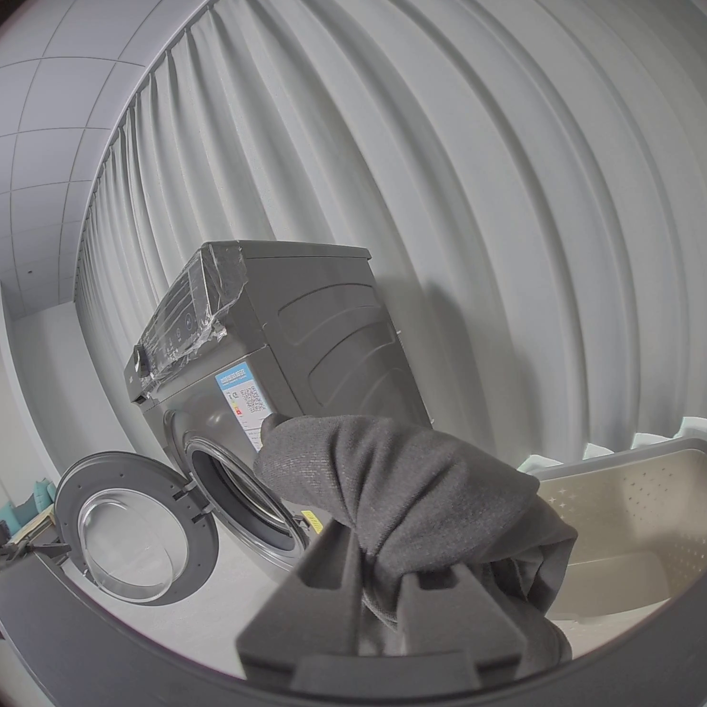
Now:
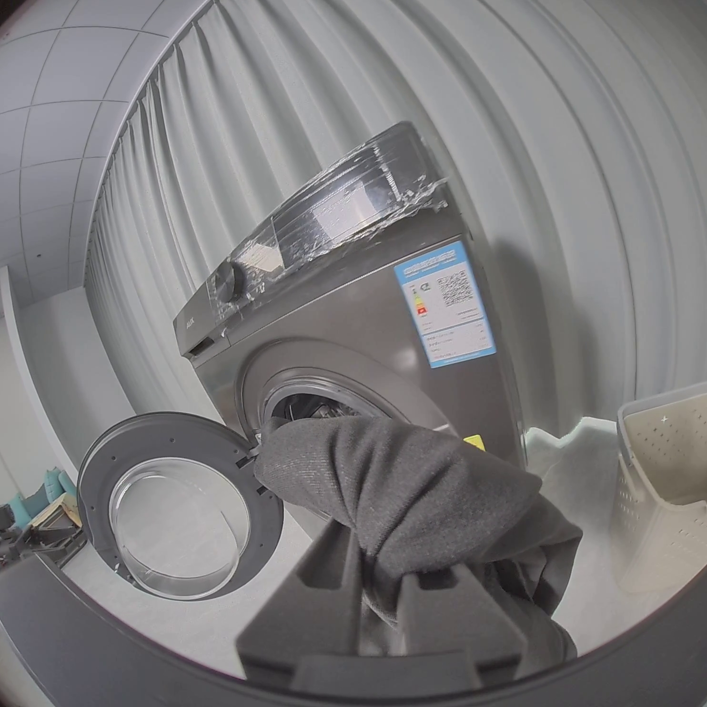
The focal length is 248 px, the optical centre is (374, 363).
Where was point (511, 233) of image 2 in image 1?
[440, 277]
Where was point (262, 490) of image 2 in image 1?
[197, 519]
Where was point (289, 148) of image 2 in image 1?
[236, 193]
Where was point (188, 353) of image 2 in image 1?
[135, 401]
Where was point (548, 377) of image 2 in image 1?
[484, 419]
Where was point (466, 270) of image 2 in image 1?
[255, 388]
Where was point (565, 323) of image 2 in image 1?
[500, 365]
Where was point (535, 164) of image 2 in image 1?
[467, 198]
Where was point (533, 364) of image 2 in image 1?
[469, 406]
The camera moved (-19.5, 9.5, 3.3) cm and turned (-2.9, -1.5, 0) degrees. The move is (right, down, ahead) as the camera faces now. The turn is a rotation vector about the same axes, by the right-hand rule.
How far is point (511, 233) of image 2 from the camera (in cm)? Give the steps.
Same point in image 1: (440, 277)
Lens distortion: too large to triangulate
Depth ≈ 59.4 cm
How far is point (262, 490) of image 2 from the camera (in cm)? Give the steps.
Same point in image 1: (197, 519)
Lens distortion: too large to triangulate
Depth ≈ 47.2 cm
